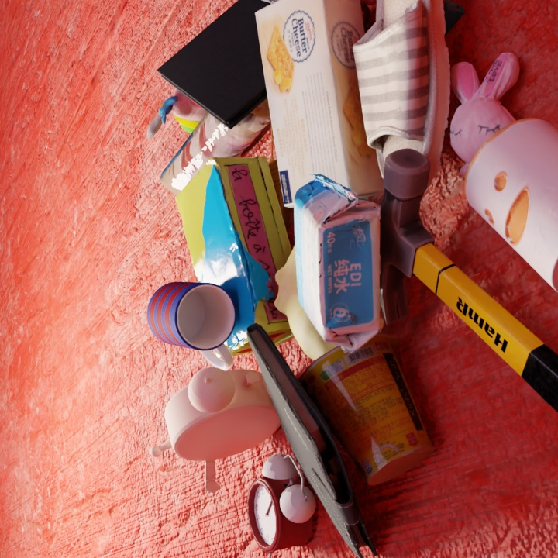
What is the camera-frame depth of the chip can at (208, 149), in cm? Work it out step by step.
Opposite edges: (160, 175), (268, 106)
Actual size across the line of sight ≈ 17.1 cm
Apparent size = √((268 − 160)² + (175 − 106)²) = 128 px
Focal length ≈ 710 px
Distance from the camera = focal length × actual size / apparent size = 710 × 17.1 / 128 = 94.9 cm
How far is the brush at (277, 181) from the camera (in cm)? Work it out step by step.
Opposite edges: (272, 131), (292, 240)
Actual size across the line of sight ≈ 13.6 cm
Apparent size = √((292 − 272)² + (240 − 131)²) = 111 px
Distance from the camera = focal length × actual size / apparent size = 710 × 13.6 / 111 = 87.0 cm
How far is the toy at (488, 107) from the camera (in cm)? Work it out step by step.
Opposite edges: (468, 62), (462, 174)
Actual size across the line of sight ≈ 9.3 cm
Apparent size = √((468 − 462)² + (174 − 62)²) = 112 px
Distance from the camera = focal length × actual size / apparent size = 710 × 9.3 / 112 = 59.0 cm
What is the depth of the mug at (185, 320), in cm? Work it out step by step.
Opposite edges: (146, 321), (235, 321)
Actual size across the line of sight ≈ 10.1 cm
Apparent size = 235 − 146 = 89 px
Distance from the camera = focal length × actual size / apparent size = 710 × 10.1 / 89 = 80.6 cm
